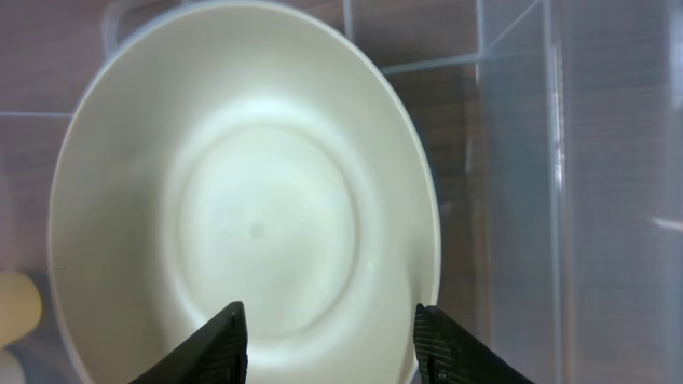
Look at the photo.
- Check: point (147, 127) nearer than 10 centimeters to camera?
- No
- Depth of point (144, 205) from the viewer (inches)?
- 8.2 inches.
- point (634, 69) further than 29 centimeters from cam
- No
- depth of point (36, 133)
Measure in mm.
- Estimated at 278 millimeters.
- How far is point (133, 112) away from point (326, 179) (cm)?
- Estimated: 10.7 centimeters.
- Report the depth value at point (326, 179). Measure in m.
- The camera is 0.183 meters from point (326, 179).
